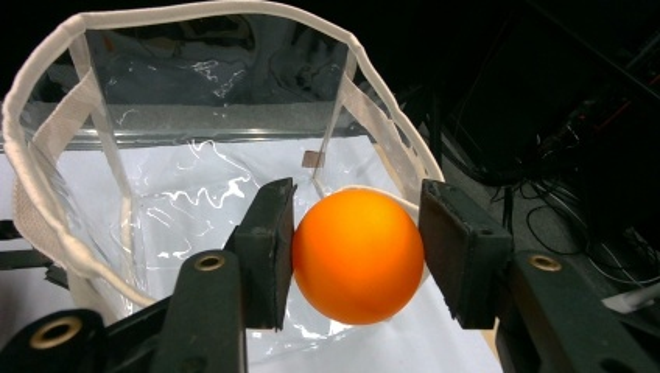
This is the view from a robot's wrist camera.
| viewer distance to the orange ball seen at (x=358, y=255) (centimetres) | 8.3 |
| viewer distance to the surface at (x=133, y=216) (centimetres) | 36.0 |
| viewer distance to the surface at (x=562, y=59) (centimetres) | 116.0 |
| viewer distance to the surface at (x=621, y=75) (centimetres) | 84.7 |
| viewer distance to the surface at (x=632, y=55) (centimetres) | 144.5 |
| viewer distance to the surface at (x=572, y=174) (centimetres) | 175.0 |
